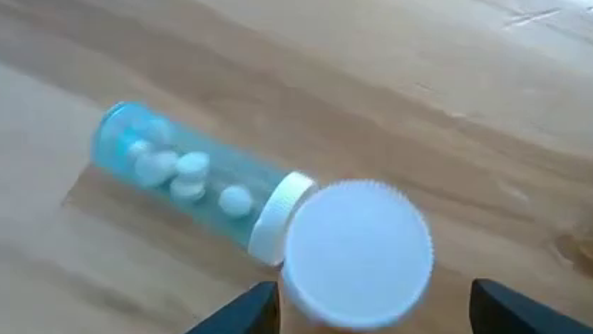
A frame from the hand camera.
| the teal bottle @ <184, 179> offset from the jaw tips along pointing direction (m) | 0.04 |
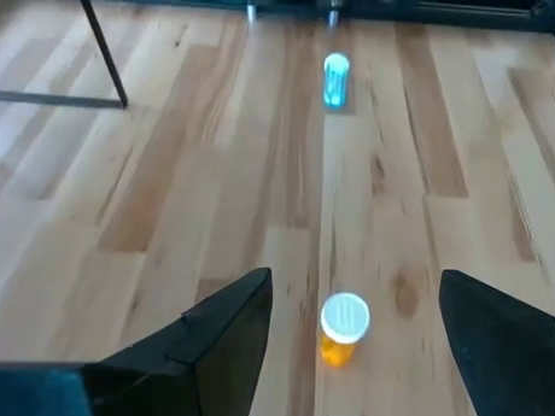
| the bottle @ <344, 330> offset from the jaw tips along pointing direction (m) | 0.08 |
